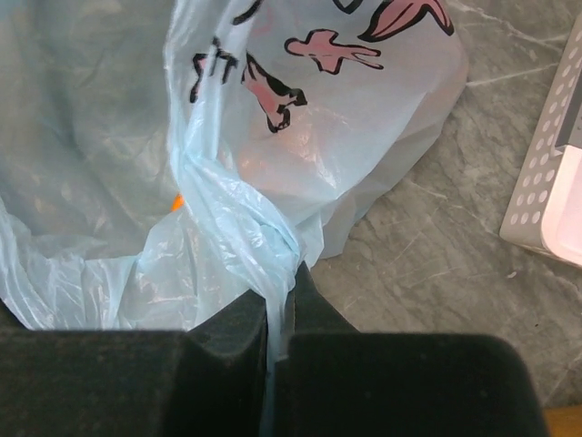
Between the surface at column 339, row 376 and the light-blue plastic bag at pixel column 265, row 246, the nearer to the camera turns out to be the surface at column 339, row 376.
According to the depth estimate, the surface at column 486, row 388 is 3.0 centimeters from the camera.
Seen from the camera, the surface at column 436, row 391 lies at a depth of 3.0 centimeters.
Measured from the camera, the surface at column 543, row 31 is 30.5 centimeters away.
